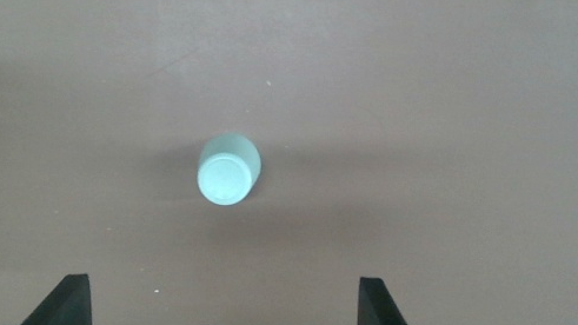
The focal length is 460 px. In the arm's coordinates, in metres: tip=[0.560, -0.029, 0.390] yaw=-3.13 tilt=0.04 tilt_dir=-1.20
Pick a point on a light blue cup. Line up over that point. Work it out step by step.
Light blue cup: pixel (228, 161)
Spot straight below the gripper: (251, 149)
Offset right in the picture: about -0.023 m
Offset up in the picture: about -0.005 m
Picture right, in the arm's axes = (cos(yaw), sin(yaw)) = (cos(-3.13), sin(-3.13)) = (-1.000, -0.012)
Picture up, in the arm's axes = (-sin(yaw), cos(yaw)) = (0.012, -1.000)
Move = offset right * picture right + offset up * picture up = -0.023 * (-1.000, -0.012) + (-0.005) * (0.012, -1.000) = (0.023, 0.005) m
New position = tip + move = (0.560, -0.029) + (0.023, 0.005) = (0.583, -0.024) m
Distance to move = sqrt(0.023^2 + 0.005^2) = 0.024 m
Already lined up (within 0.02 m)? 0.024 >= 0.02, so no
